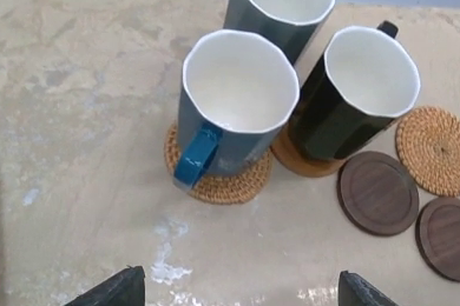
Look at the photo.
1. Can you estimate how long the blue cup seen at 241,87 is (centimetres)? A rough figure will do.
11 centimeters
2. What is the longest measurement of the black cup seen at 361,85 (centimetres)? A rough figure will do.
12 centimeters
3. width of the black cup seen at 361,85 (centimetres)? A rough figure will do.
7 centimeters
